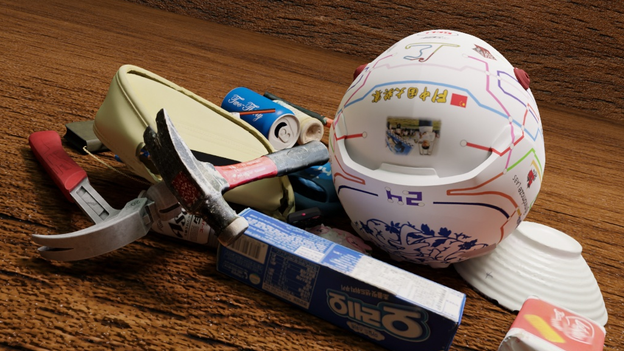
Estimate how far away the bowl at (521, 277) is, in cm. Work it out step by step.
Edges: (454, 266), (600, 290)
True span ~ 17.6 cm
Apparent span = sqrt((600 - 454)**2 + (290 - 266)**2) = 148 px
Focal length ~ 560 px
Distance from the camera = focal length * true span / apparent span = 560 * 17.6 / 148 = 66.6 cm
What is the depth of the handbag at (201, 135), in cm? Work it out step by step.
Edges: (97, 111), (294, 210)
True span ~ 26.2 cm
Apparent span = sqrt((294 - 97)**2 + (210 - 111)**2) = 220 px
Distance from the camera = focal length * true span / apparent span = 560 * 26.2 / 220 = 66.7 cm
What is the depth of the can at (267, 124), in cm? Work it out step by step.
Edges: (230, 91), (296, 142)
True span ~ 14.7 cm
Apparent span = sqrt((296 - 230)**2 + (142 - 91)**2) = 83 px
Distance from the camera = focal length * true span / apparent span = 560 * 14.7 / 83 = 99.2 cm
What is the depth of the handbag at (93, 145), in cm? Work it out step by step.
Edges: (65, 124), (150, 184)
True span ~ 14.2 cm
Apparent span = sqrt((150 - 65)**2 + (184 - 124)**2) = 104 px
Distance from the camera = focal length * true span / apparent span = 560 * 14.2 / 104 = 76.5 cm
